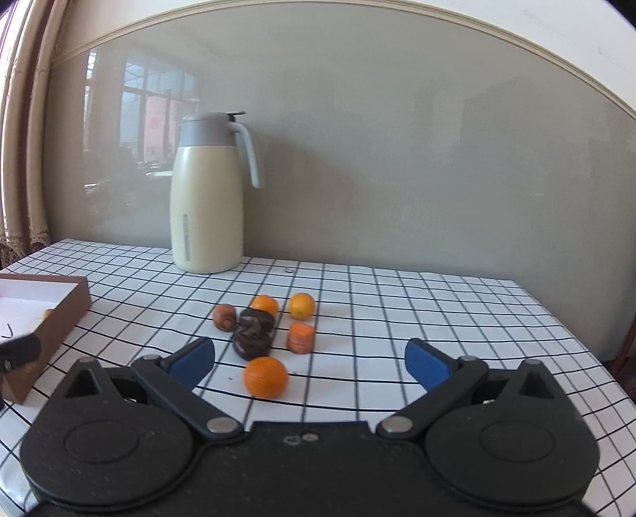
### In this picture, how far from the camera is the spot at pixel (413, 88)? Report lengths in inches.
18.5 in

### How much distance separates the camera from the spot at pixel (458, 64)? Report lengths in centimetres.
43.6 cm

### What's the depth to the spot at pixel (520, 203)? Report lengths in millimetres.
517 mm

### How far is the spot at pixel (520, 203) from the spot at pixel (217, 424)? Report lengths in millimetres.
688 mm

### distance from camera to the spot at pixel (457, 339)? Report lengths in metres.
0.352 m

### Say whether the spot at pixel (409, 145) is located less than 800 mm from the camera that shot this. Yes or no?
yes

